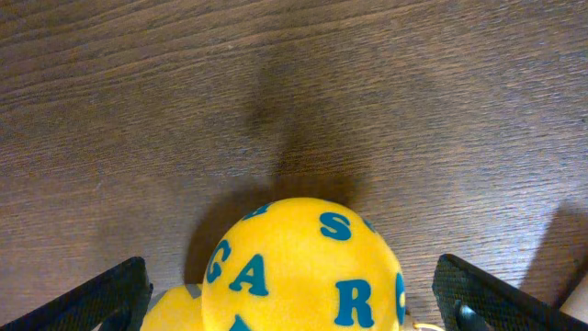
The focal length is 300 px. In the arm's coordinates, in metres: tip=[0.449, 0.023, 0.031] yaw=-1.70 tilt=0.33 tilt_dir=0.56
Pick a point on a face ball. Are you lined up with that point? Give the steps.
Face ball: pixel (305, 274)
Where the gripper would land: (291, 271)
Error right in the picture ~ 0.007 m
Error up in the picture ~ 0.009 m
Picture right, in the arm's axes = (cos(yaw), sin(yaw)) = (cos(-1.70), sin(-1.70)) = (-0.129, -0.992)
Picture up, in the arm's axes = (-sin(yaw), cos(yaw)) = (0.992, -0.129)
Move = error right * picture right + error up * picture up = 0.007 * (-0.129, -0.992) + 0.009 * (0.992, -0.129) = (0.008, -0.008) m
Goal = tip + move = (0.449, 0.023) + (0.008, -0.008) = (0.457, 0.015) m
Length of the move = sqrt(0.008**2 + (-0.008)**2) = 0.011 m
Lined up (within 0.02 m)? 0.011 < 0.02, so yes
